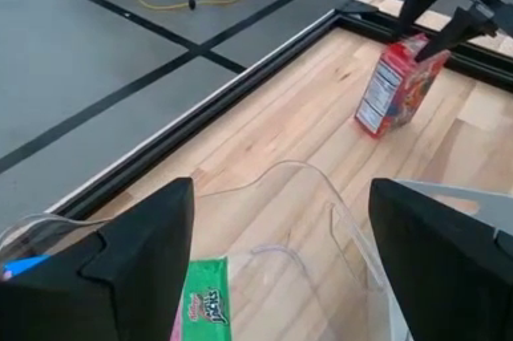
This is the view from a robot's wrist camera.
- Q: lateral offset of the red carton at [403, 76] from the end effector's fingertips.
- 16.4 cm right
- How deep is the red carton relative to the fingertips, in the gripper's pointing direction?
- about 37.3 cm
